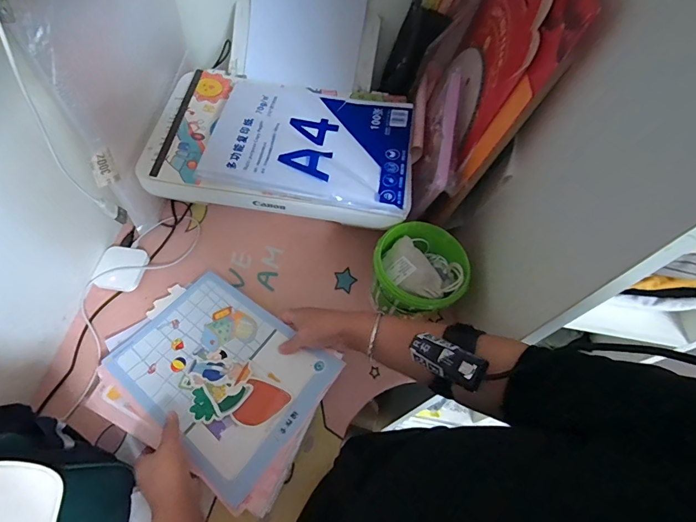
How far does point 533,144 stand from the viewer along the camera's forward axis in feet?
1.823

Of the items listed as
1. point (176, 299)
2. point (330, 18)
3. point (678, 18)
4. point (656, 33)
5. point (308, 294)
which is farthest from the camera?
point (330, 18)

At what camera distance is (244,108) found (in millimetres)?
617

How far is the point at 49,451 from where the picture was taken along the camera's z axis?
35.3 centimetres

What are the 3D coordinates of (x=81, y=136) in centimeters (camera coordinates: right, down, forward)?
(-35.3, -16.4, 47.7)

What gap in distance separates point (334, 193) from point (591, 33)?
0.316 metres

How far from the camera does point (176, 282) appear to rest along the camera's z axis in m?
0.624

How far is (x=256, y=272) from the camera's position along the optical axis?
0.655 m

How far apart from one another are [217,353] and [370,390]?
22.9 cm

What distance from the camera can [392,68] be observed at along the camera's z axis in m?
0.755

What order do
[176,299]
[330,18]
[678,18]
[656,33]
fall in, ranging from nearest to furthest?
[656,33], [678,18], [176,299], [330,18]

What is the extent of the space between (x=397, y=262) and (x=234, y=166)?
274 mm

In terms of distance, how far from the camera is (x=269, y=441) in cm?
46.9

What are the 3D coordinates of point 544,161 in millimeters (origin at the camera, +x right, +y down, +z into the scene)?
(263, -135, 567)

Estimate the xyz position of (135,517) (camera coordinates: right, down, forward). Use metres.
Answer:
(-0.258, 0.311, 0.444)

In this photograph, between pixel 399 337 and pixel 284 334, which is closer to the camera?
pixel 399 337

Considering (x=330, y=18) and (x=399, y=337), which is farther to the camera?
(x=330, y=18)

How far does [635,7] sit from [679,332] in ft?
1.563

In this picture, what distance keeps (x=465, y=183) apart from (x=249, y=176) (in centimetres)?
30.2

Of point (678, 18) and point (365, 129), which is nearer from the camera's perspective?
point (678, 18)

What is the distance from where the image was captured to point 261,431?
476 mm

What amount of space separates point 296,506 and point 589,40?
0.625m

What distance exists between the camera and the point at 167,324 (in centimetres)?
57.1
